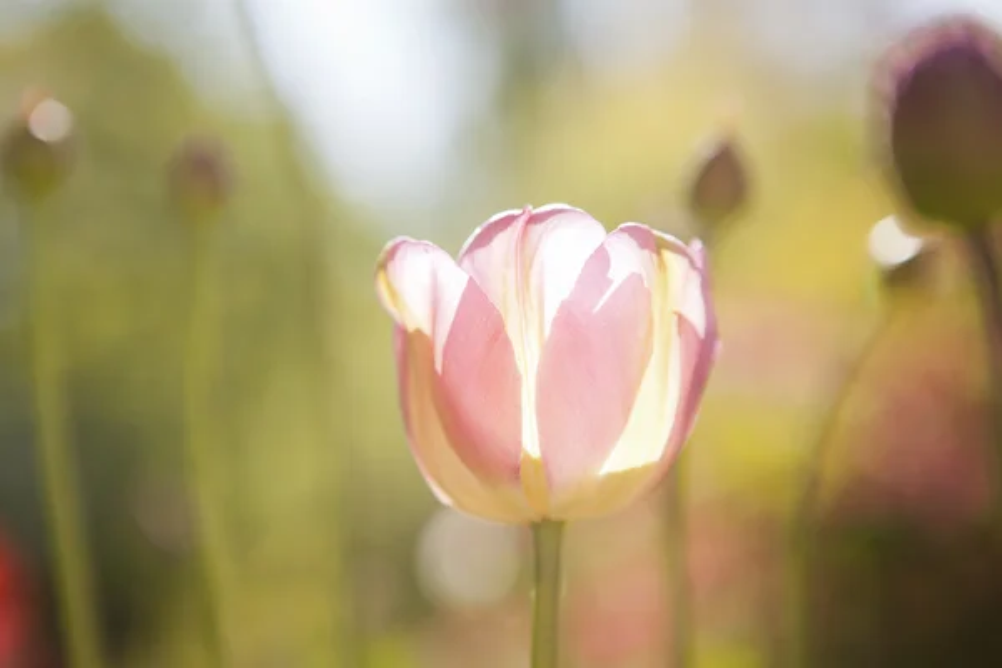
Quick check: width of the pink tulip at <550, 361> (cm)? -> Side to side, the width of the pink tulip at <550, 361> is about 5.5 centimetres.
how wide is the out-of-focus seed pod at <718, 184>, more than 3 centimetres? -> no
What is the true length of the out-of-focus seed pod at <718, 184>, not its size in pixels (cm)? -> The physical length of the out-of-focus seed pod at <718, 184> comes to roughly 2.5 centimetres.
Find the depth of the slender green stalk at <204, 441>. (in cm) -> From the viewpoint of this photo, the slender green stalk at <204, 441> is 53.2 centimetres away.
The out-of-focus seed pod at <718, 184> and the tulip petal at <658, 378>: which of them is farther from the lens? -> Comparing the tulip petal at <658, 378> and the out-of-focus seed pod at <718, 184>, the more distant object is the out-of-focus seed pod.
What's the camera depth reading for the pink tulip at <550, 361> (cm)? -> The pink tulip at <550, 361> sits 33.7 centimetres from the camera.
